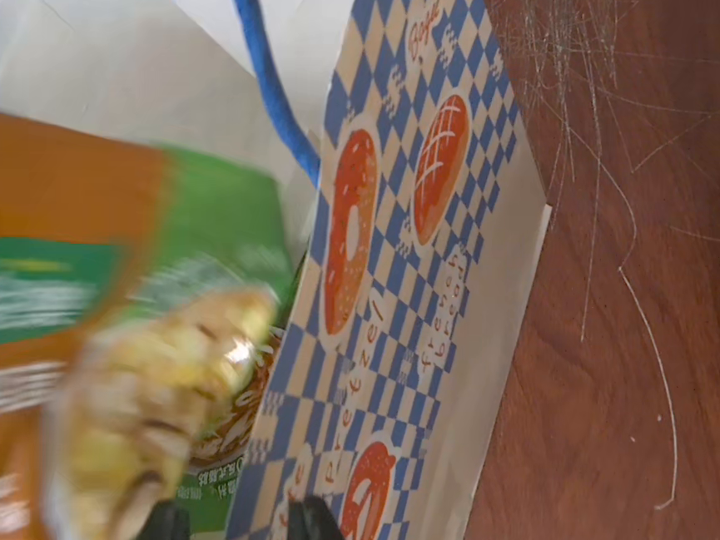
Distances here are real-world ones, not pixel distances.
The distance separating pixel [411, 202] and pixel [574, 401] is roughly 8.5 in.
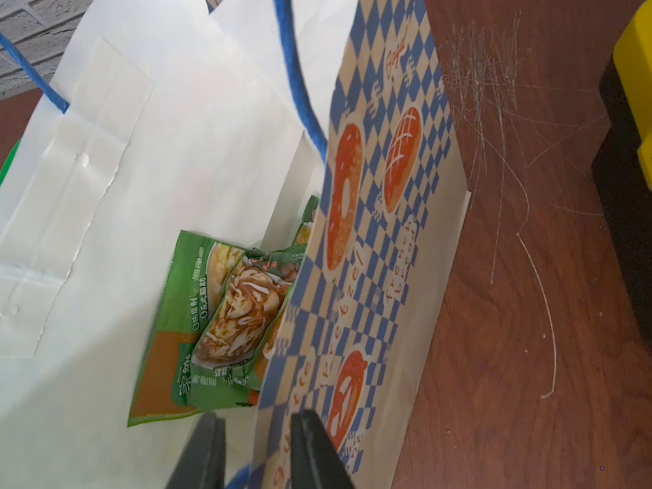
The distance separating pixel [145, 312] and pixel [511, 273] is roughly 11.1 in.
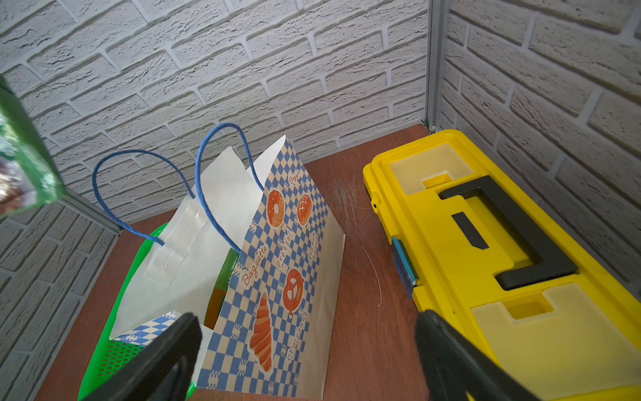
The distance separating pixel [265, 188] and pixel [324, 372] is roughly 12.0 in.
